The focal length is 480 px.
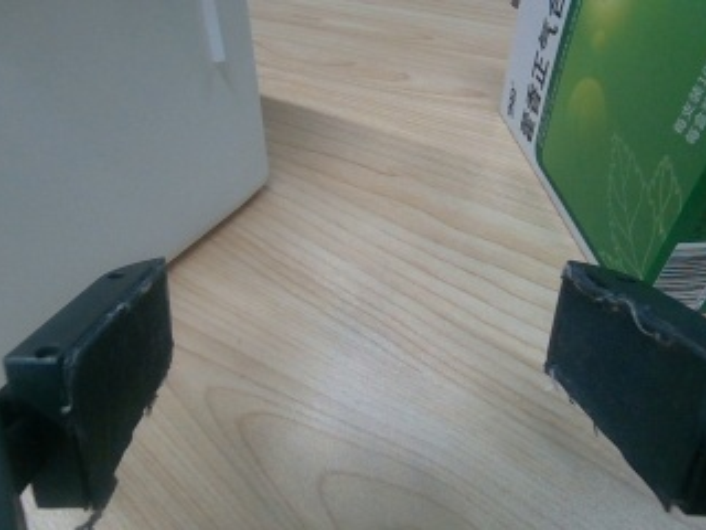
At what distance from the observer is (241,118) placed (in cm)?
18.1

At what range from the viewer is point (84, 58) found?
12.3 centimetres

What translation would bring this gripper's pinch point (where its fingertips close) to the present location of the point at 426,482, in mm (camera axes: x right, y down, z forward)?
(20, 51, 15)

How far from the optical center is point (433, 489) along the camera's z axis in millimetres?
127

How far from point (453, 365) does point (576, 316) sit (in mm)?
68

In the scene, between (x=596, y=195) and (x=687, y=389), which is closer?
(x=687, y=389)

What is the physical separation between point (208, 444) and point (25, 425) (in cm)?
8.1

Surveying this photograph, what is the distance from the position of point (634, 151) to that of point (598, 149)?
2.0cm

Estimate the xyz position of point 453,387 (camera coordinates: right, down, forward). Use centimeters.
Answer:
(3.0, 3.7, 14.8)

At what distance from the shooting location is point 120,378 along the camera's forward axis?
7.3cm

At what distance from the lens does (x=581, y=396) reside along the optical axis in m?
0.090

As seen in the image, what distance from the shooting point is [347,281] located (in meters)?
0.179

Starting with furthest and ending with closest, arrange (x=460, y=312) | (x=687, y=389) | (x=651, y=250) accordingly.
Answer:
(x=460, y=312)
(x=651, y=250)
(x=687, y=389)

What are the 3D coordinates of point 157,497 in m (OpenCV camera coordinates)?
(-0.052, 0.063, 0.124)

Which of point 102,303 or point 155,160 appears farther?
point 155,160

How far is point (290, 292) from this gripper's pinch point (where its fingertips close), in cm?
6.7

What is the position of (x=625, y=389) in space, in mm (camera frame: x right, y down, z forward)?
(43, 20, 80)

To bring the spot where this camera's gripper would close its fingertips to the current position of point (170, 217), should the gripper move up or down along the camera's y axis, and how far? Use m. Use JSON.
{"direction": "up", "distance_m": 0.024}

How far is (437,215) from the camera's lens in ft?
0.674

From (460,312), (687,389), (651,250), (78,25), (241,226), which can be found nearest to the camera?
(687,389)

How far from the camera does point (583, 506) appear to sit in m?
0.124

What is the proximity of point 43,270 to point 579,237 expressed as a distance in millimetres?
186

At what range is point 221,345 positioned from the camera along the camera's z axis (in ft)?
0.522

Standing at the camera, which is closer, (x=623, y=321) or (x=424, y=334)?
(x=623, y=321)

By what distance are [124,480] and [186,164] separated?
10.4cm

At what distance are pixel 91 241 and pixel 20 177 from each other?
31 millimetres

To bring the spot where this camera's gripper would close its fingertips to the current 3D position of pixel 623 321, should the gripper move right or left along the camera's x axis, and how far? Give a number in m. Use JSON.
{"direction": "right", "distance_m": 0.043}
